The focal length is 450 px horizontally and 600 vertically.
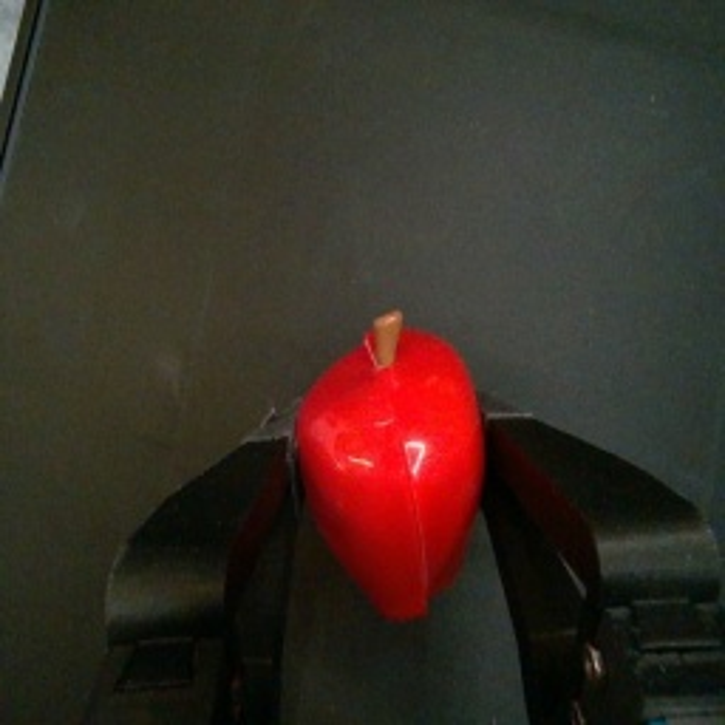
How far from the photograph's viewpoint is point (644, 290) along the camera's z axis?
173 millimetres

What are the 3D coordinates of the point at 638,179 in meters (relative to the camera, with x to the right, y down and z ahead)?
(0.113, -0.056, 0.179)

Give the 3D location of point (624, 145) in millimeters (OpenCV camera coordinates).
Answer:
(108, -67, 181)

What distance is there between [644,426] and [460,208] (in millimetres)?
96

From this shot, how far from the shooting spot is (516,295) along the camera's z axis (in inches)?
7.10

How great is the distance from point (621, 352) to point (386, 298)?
93mm

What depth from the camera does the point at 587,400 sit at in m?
0.173

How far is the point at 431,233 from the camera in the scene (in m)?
0.185

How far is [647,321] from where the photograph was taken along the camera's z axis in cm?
17.1

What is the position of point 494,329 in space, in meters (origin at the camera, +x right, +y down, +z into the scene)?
(0.053, -0.010, 0.180)

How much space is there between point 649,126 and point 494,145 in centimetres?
6.3

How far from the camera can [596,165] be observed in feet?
0.597

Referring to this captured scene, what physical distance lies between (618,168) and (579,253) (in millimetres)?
32

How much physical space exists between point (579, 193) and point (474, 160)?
44mm

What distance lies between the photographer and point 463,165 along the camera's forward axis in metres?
0.187

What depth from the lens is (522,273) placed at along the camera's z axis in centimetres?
18.1

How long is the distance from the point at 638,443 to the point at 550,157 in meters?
0.093

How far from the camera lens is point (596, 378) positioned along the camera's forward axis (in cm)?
17.4
